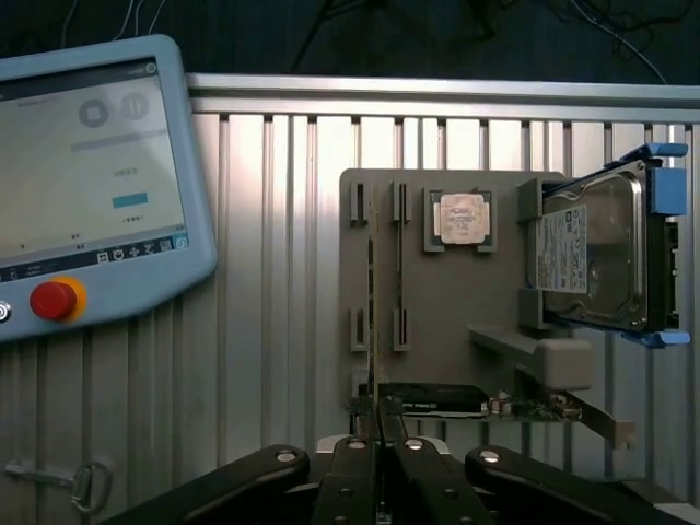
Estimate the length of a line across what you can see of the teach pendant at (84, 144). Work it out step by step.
Physical size ≈ 22.7 cm
Edges: (69, 49), (112, 320)
Size in pixels = sqrt((112 - 69)^2 + (320 - 49)^2) = 274 px
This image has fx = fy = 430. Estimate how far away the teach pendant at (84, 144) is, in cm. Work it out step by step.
Depth = focal length * physical size / size in pixels = 430 * 22.7 / 274 = 35.6 cm
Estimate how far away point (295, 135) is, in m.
0.391
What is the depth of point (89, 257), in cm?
34.7
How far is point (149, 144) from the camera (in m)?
0.354
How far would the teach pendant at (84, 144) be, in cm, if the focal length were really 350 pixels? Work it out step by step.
Depth = focal length * physical size / size in pixels = 350 * 22.7 / 274 = 29.0 cm
